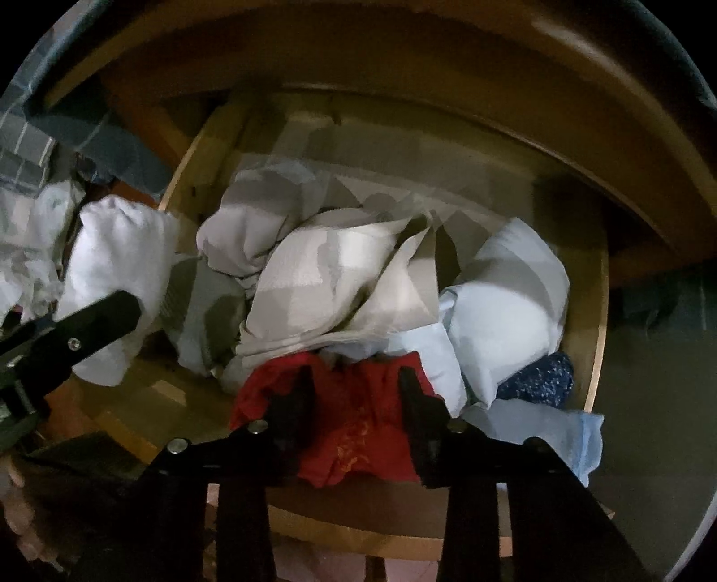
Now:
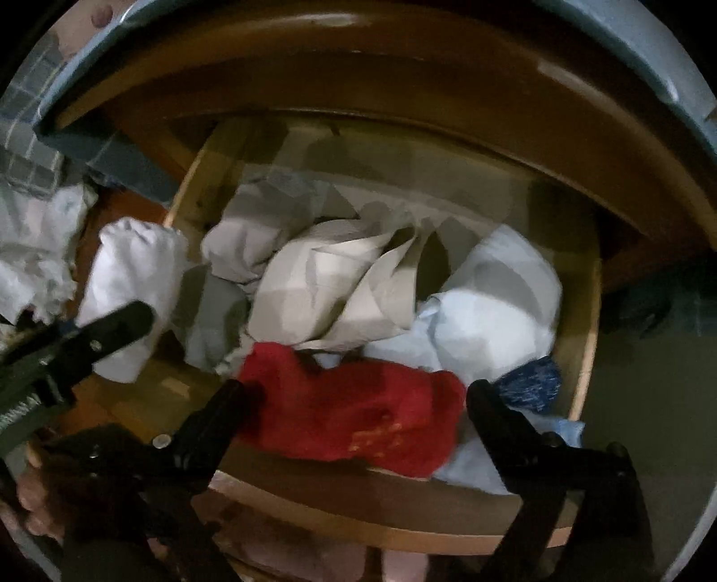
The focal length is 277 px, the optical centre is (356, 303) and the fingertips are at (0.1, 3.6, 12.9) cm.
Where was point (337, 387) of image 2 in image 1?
[361, 383]
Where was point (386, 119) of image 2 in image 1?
[396, 97]
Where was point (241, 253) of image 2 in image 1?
[241, 243]
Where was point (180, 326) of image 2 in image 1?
[172, 325]
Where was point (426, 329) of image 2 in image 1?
[442, 323]
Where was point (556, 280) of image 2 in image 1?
[565, 275]
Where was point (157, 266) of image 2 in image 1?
[144, 249]
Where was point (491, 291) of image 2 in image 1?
[507, 284]
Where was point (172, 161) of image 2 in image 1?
[167, 147]
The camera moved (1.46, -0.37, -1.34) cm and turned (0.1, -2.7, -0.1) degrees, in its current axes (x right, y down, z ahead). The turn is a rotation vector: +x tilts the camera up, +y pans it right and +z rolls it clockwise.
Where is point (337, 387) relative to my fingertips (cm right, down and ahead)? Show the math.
Match in image 1: (361, 383)
Lens distortion: small
Corrected for the turn = (361, 383) rotated by (-0.1, 2.7, 0.1) degrees = (374, 384)
Shift in x = 374 - 337 = 37 px
Pixels from centre = 374 - 356 = 18 px
Depth = (focal length * move right - pixels from centre * move ahead) / shift = (277 * 1.46 - 18 * (-1.34)) / 37 = (404.42 - (-24.12)) / 37 = 428.54 / 37 = 11.6 cm
Right of the camera = (x - centre x) * depth / focal length = (337 - 356) * 11.6 / 277 = -0.8 cm
Down from the camera = (y - centre y) * depth / focal length = (387 - 303) * 11.6 / 277 = 3.5 cm
Offset = (right, down, depth) - fingertips = (-0.8, 3.5, 11.6) - (0.1, 3.6, 12.9) = (-0.9, -0.1, -1.3) cm
Would closing now pinch that exact spot? yes
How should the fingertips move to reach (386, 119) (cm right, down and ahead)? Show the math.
Match in image 1: (396, 97)
Lens distortion: too large to triangulate
Depth ~ 11.0 cm
Right of the camera ~ 1.4 cm
Down from the camera ~ -8.8 cm
Offset = (right, down, depth) - fingertips = (1.4, -8.8, 11.0) - (0.1, 3.6, 12.9) = (1.3, -12.4, -1.9) cm
Would closing now pinch that exact spot? no
